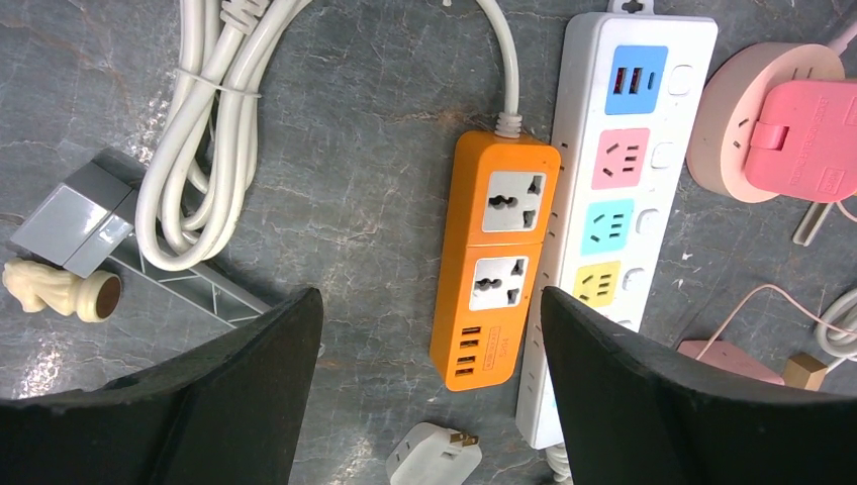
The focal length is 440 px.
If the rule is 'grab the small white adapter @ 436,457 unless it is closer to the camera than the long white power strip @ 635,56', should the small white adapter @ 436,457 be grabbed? Yes
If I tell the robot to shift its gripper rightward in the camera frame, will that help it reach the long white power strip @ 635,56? Yes
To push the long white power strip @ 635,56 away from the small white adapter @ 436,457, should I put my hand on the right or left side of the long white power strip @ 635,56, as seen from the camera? Left
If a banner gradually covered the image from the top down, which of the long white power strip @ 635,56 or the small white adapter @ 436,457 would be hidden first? The long white power strip
